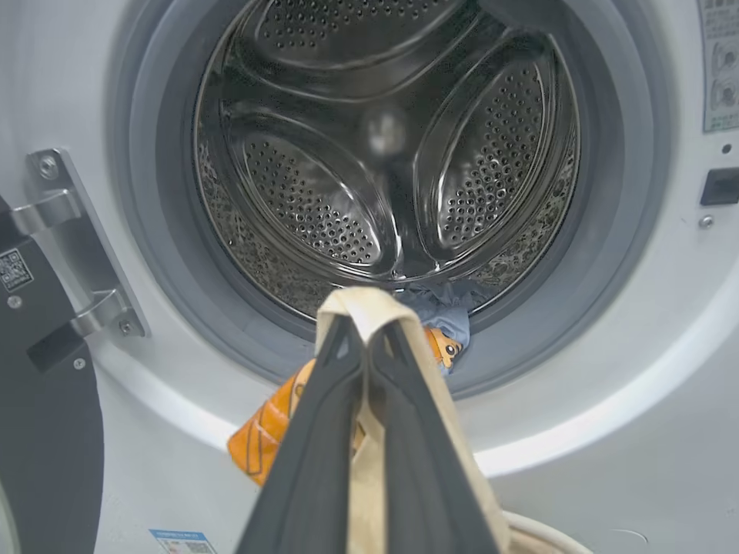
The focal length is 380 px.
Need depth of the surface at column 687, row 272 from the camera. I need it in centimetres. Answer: approximately 22.9 centimetres
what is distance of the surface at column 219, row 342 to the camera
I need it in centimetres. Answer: approximately 28.2 centimetres
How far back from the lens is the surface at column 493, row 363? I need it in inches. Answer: approximately 11.0 inches
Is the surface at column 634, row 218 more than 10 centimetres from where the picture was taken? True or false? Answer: true
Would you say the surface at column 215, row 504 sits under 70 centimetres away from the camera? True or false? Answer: true
